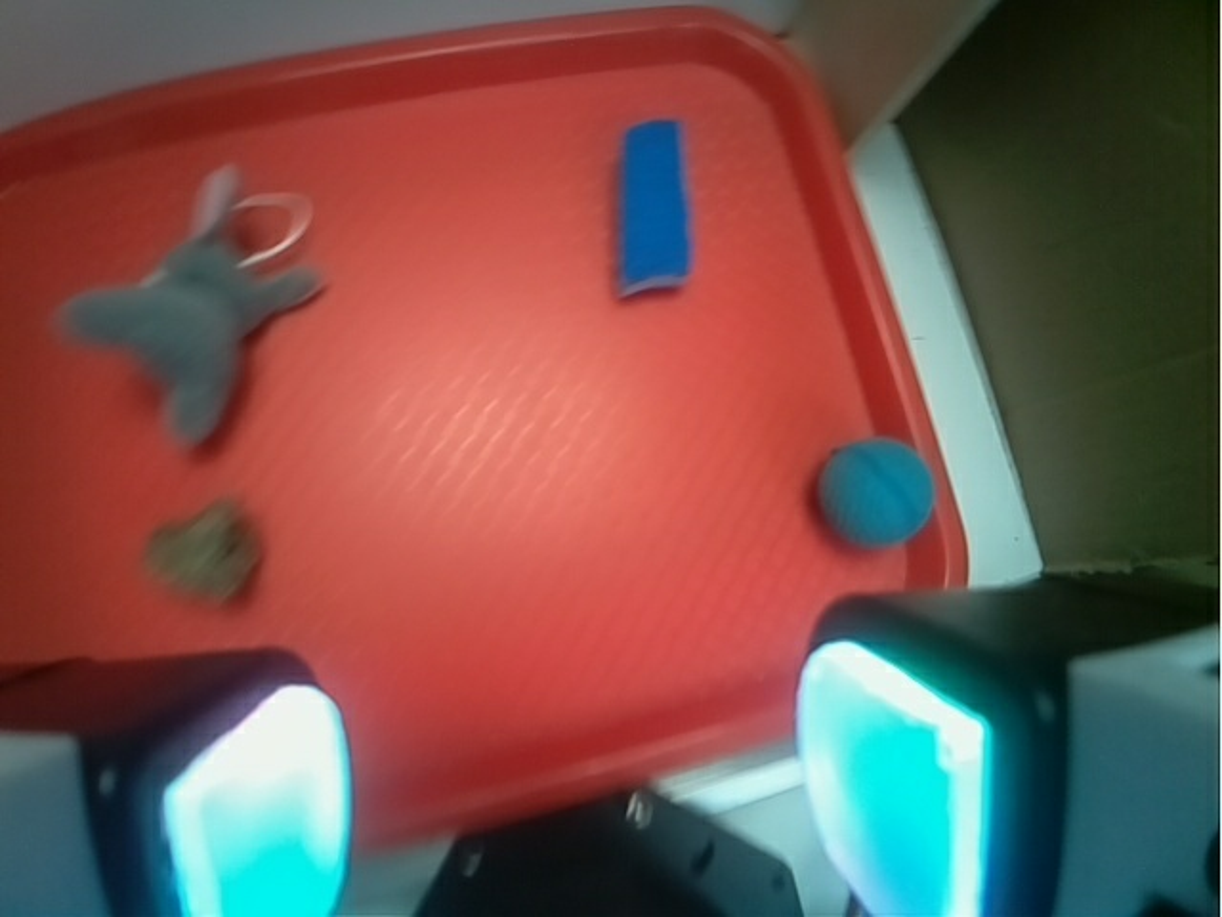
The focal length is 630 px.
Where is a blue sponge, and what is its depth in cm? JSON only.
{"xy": [653, 209], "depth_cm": 24.5}
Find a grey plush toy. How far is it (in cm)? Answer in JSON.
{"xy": [191, 325], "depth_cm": 20.2}
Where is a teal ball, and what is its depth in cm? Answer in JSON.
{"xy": [879, 490], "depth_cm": 22.5}
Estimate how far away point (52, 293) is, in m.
0.233
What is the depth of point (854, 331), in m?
0.264
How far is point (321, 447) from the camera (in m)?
0.236
